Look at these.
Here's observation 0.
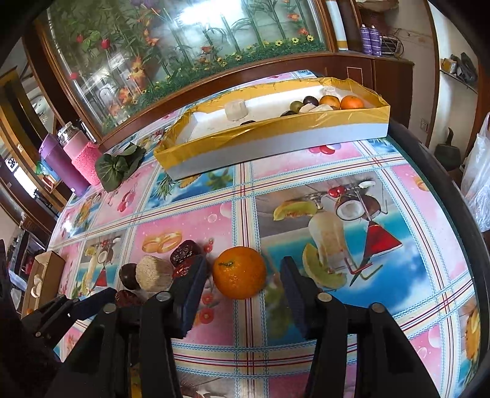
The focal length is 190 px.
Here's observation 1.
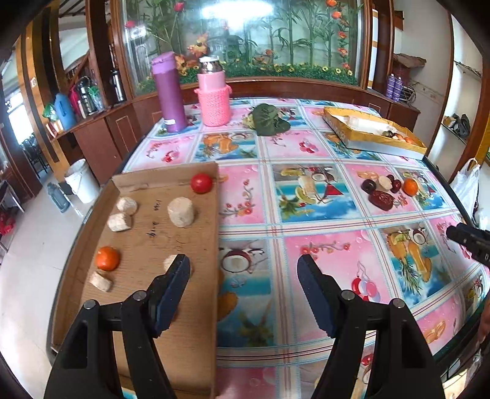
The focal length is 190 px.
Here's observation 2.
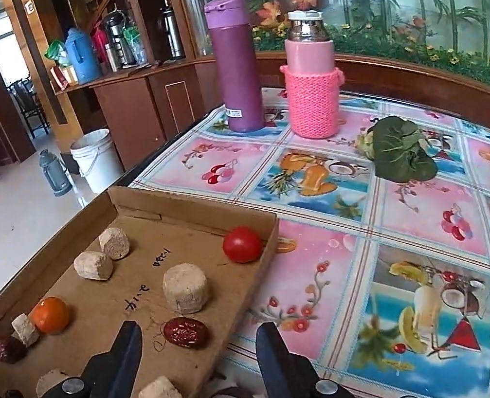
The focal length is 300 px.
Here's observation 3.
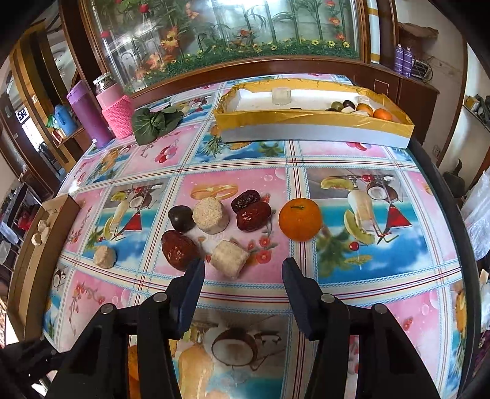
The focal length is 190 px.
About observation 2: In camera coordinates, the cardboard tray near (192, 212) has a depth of 0.282 m.
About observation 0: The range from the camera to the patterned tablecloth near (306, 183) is 0.167 m.
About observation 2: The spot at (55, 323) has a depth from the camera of 0.193 m.
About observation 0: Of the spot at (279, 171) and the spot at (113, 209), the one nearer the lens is the spot at (279, 171).
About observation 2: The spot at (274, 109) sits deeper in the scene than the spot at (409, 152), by 0.207 m.
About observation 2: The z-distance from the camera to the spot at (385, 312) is 0.202 m.
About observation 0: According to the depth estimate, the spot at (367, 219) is 0.125 m from the camera.
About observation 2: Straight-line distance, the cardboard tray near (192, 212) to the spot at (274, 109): 0.339 m.
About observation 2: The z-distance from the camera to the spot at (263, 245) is 0.254 m.
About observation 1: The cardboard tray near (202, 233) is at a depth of 0.235 m.
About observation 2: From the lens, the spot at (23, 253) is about 1.483 m away.
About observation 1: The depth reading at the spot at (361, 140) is 0.343 m.
